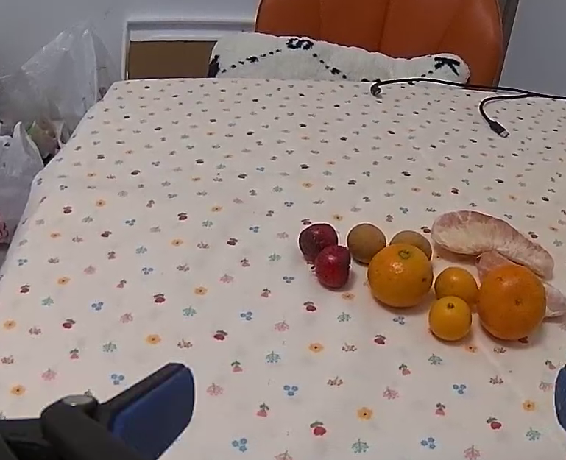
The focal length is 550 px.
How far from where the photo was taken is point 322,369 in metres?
0.274

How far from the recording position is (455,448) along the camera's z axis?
0.769 feet

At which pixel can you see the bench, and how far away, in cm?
[163, 219], 37.7 cm

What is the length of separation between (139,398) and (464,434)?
0.183 m

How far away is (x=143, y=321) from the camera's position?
29.7cm

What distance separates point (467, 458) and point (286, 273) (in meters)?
0.158

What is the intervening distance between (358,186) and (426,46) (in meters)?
0.671

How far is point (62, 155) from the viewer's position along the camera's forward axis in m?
0.447

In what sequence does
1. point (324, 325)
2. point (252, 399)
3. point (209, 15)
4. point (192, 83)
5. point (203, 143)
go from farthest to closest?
point (209, 15)
point (192, 83)
point (203, 143)
point (324, 325)
point (252, 399)

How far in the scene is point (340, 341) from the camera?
0.957 ft

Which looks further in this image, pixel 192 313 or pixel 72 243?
pixel 72 243

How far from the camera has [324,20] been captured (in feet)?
3.322

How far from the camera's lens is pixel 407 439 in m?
0.240

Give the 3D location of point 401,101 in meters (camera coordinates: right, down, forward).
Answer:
(0.133, -0.149, 0.608)

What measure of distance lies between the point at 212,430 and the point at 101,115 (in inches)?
14.85

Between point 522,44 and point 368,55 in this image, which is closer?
point 368,55

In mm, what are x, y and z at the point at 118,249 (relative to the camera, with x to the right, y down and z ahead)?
(-108, 12, 348)

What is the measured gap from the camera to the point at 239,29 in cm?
171.3
